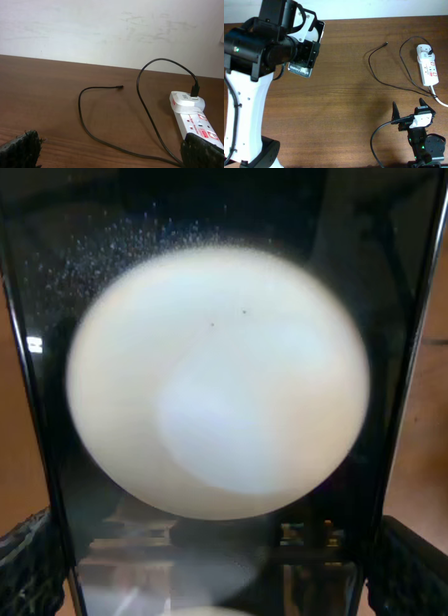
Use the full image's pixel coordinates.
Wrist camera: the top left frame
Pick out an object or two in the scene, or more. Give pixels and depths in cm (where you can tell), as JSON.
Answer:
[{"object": "socket", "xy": [193, 118], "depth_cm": 33.7}, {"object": "cable", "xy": [80, 109]}]

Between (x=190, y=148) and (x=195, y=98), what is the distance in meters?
0.303

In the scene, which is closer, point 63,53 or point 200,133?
point 200,133

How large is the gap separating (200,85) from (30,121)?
0.546 metres

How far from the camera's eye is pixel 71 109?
1.240 feet

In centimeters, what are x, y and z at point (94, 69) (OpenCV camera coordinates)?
(-6.6, -5.6, 59.4)

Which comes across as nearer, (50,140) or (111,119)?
(50,140)

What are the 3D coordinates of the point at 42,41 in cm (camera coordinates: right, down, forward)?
(-28.4, -17.2, 61.4)

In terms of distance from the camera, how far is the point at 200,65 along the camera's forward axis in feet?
1.948

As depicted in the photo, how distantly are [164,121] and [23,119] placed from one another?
32.5 centimetres

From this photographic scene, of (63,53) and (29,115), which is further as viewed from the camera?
(63,53)

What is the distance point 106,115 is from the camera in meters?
0.367

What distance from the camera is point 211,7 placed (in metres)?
0.495

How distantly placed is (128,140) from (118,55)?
38.1 centimetres

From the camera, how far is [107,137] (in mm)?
310

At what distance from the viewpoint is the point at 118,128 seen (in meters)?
0.333

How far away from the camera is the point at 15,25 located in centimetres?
59.2

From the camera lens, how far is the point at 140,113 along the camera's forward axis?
380mm
